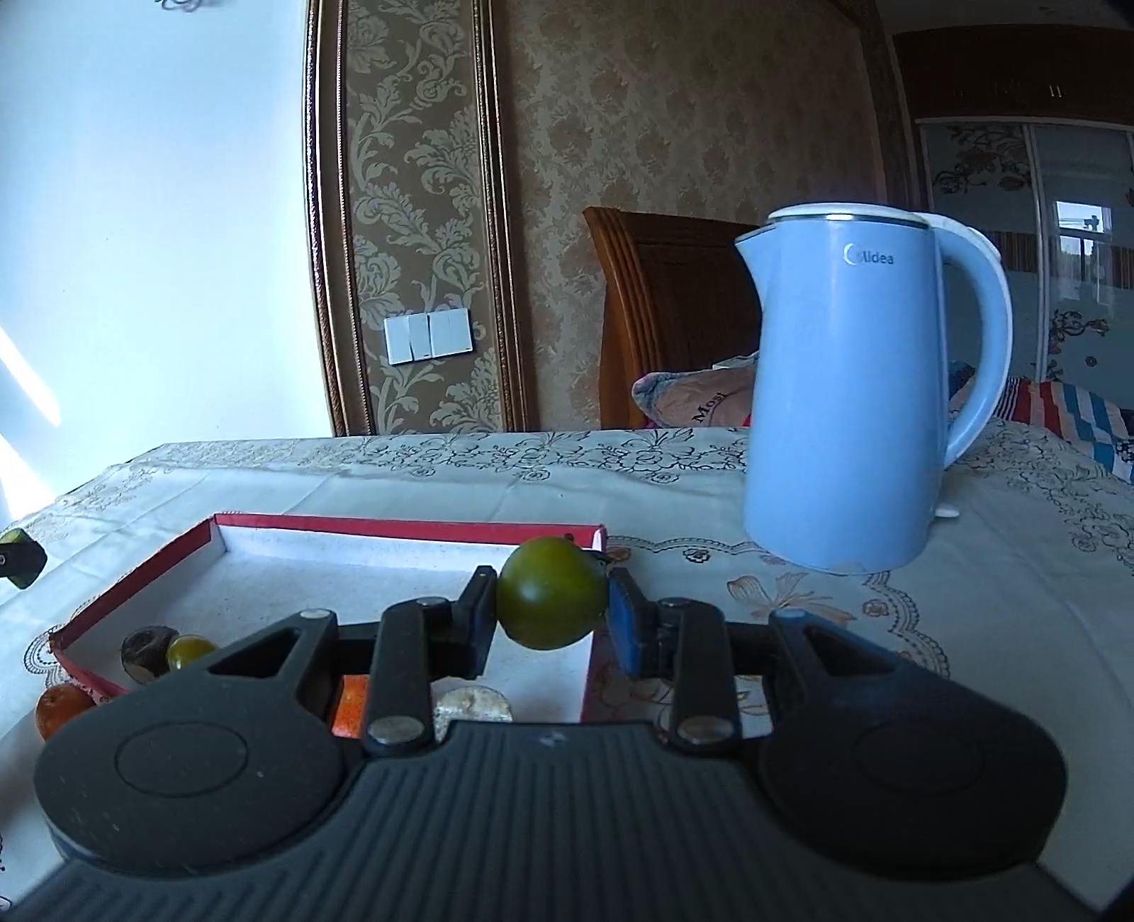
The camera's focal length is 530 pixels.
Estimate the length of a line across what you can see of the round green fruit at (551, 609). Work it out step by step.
Actual span ≈ 3.0 cm
Edge pixels: (551, 537), (551, 650)
Span in the image = 650 − 537 = 113 px
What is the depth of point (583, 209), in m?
1.187
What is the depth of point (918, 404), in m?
0.271
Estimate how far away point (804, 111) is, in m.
1.604
